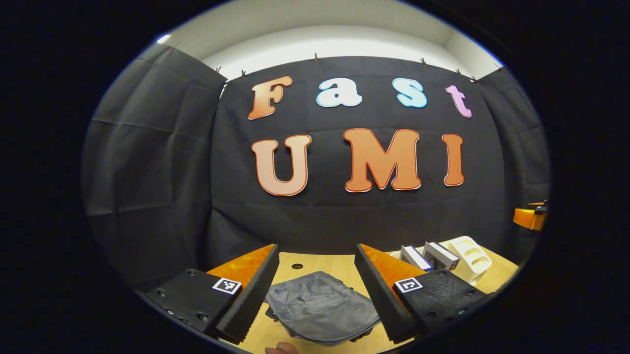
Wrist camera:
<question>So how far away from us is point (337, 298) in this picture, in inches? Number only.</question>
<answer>15.4</answer>
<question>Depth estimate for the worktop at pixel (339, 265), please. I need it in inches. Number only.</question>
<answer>26.1</answer>
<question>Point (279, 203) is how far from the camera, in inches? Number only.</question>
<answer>30.3</answer>
